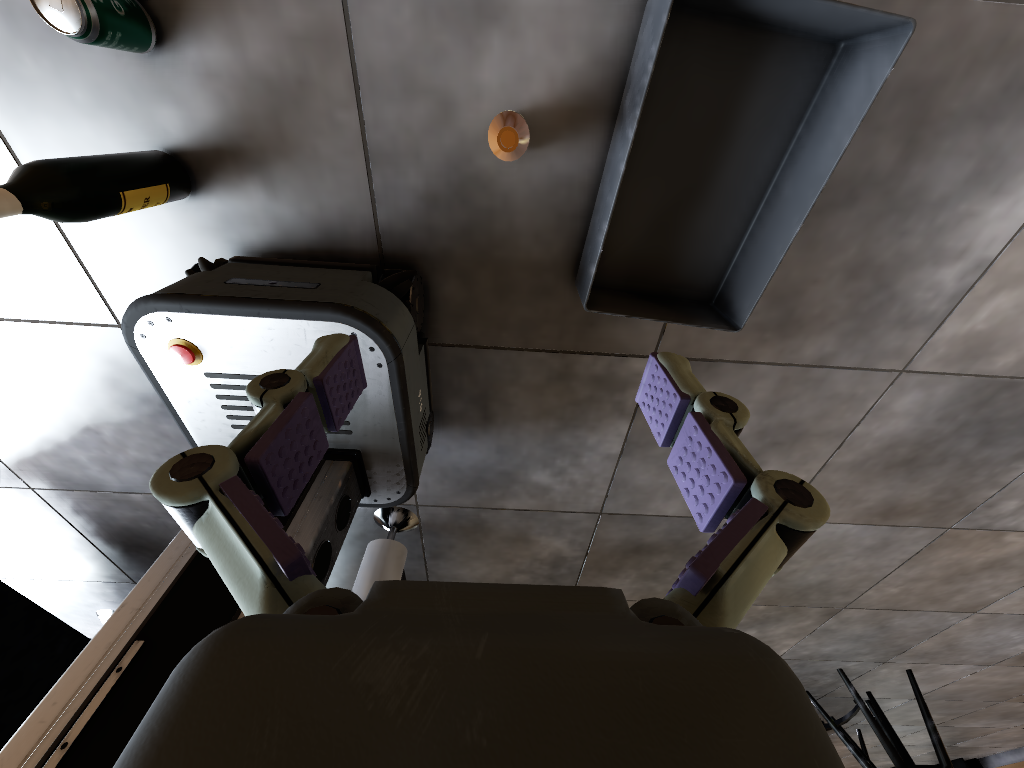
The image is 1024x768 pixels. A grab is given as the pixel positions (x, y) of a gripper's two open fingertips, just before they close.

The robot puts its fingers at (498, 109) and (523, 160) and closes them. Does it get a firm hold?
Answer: Yes

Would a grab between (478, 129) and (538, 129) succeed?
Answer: Yes

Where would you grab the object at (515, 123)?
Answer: [[485, 125], [531, 150]]

